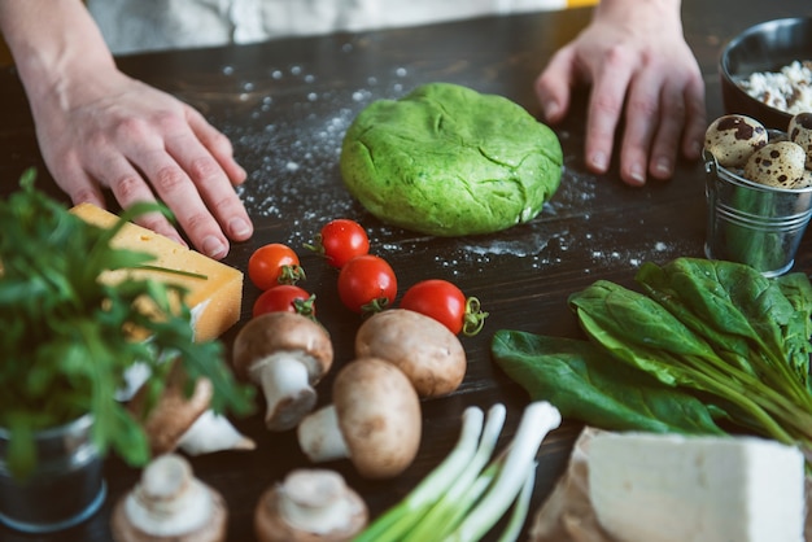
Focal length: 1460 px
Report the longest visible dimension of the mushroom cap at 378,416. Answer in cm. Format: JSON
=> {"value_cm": 5.2}
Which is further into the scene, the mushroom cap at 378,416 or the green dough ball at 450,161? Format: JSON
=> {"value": "green dough ball"}
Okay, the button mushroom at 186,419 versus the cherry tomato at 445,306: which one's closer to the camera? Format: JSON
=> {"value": "button mushroom"}
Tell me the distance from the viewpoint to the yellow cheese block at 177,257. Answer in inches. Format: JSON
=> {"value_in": 28.5}
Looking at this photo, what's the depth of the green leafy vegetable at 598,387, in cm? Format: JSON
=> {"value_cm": 68.6}
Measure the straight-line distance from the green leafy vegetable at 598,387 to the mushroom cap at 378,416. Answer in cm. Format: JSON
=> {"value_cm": 12.2}
